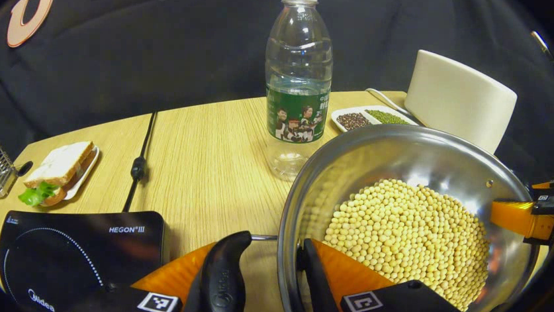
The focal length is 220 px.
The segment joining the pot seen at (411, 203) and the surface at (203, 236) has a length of 222 mm.
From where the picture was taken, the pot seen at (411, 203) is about 195 mm away.
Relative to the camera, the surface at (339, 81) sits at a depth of 503 mm.
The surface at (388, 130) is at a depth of 194 mm.
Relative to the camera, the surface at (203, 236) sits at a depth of 185 mm.
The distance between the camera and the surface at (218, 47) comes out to 373 mm.
